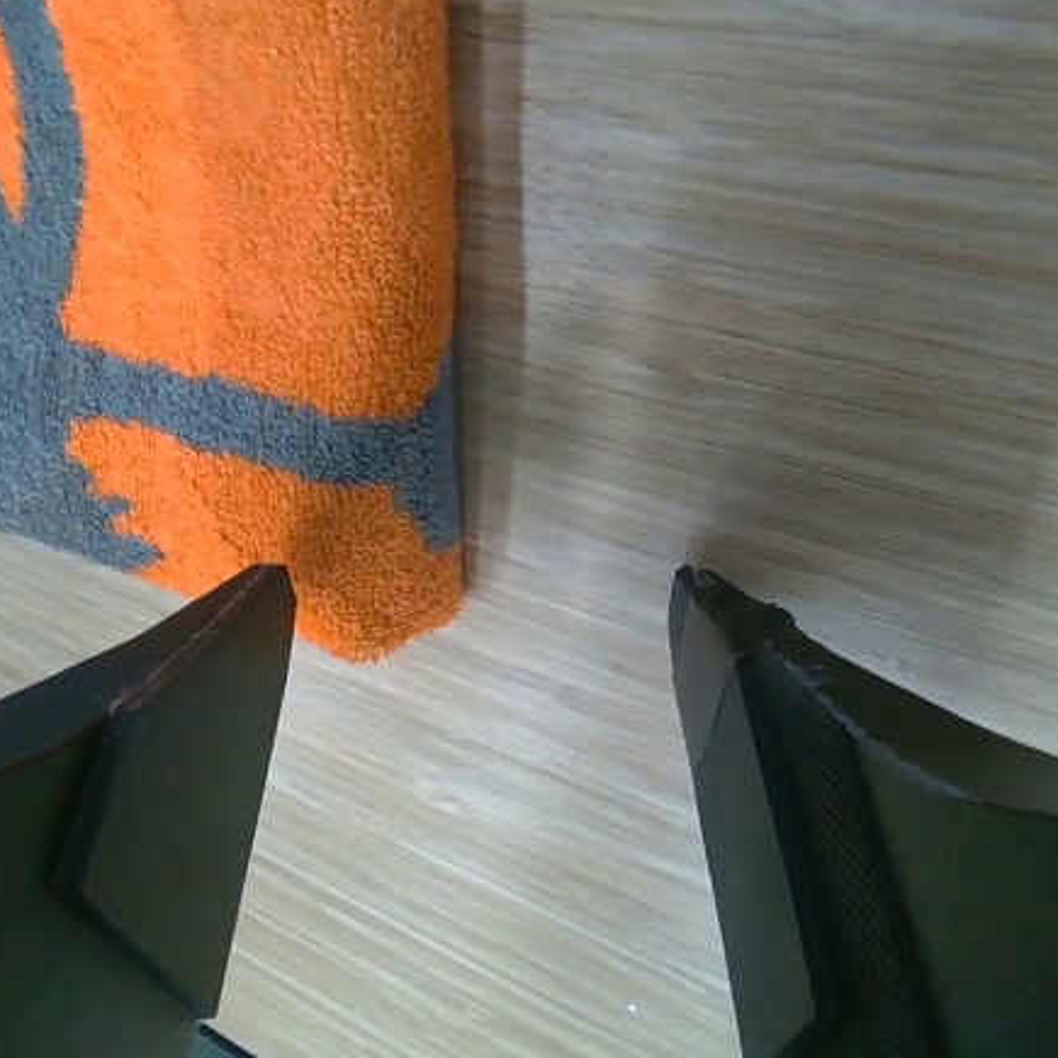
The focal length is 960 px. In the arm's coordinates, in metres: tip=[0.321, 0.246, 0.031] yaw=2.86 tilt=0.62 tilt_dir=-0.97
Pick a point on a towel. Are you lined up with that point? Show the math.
Towel: at (83, 171)
Going straight down, the gripper lands at: (529, 534)
Gap right in the picture ~ -0.073 m
Gap up in the picture ~ 0.057 m
Picture right, in the arm's axes = (cos(yaw), sin(yaw)) = (cos(2.86), sin(2.86)) = (-0.961, 0.278)
Picture up, in the arm's axes = (-sin(yaw), cos(yaw)) = (-0.278, -0.961)
Move = gap right * picture right + gap up * picture up = -0.073 * (-0.961, 0.278) + 0.057 * (-0.278, -0.961) = (0.054, -0.075) m
New position = tip + move = (0.321, 0.246) + (0.054, -0.075) = (0.375, 0.171) m
Distance to move = sqrt(0.054**2 + (-0.075)**2) = 0.092 m
Lined up (within 0.02 m)? 0.092 >= 0.02, so no
